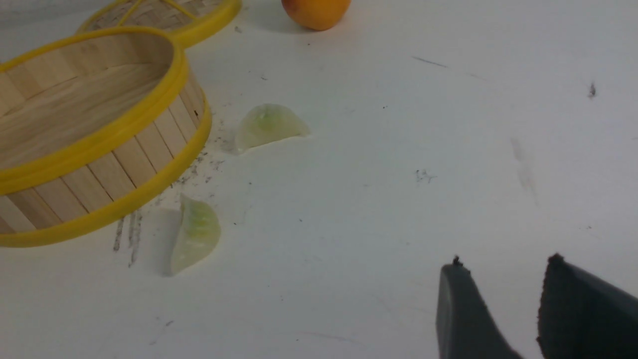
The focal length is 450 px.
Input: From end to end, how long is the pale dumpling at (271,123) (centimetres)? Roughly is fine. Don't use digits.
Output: Five centimetres
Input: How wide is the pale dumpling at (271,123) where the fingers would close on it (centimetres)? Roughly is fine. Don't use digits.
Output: Three centimetres
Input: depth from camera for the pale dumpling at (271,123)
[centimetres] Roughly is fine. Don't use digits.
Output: Thirty-seven centimetres
